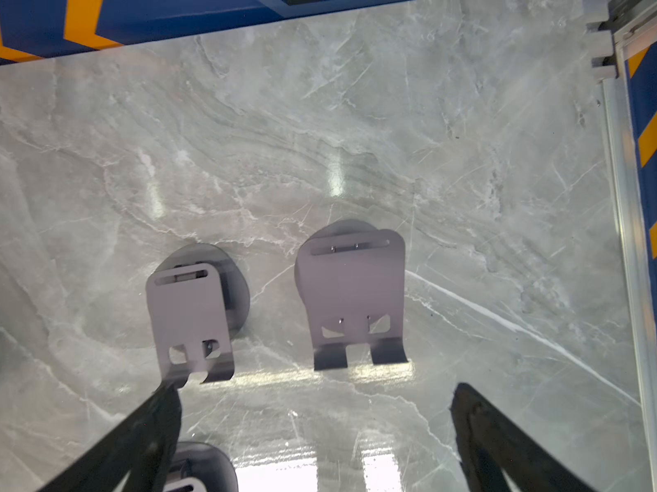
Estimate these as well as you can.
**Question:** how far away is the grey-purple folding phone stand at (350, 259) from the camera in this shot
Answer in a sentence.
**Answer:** It's about 15.4 cm away.

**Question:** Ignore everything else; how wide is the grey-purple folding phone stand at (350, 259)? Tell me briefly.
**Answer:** Around 6.1 cm, I'd say.

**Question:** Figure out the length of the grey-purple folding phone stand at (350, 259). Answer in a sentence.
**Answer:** My estimate is 9.4 cm.

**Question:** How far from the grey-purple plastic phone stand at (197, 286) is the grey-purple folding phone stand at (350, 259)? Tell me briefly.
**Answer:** Somewhere around 12.9 cm.

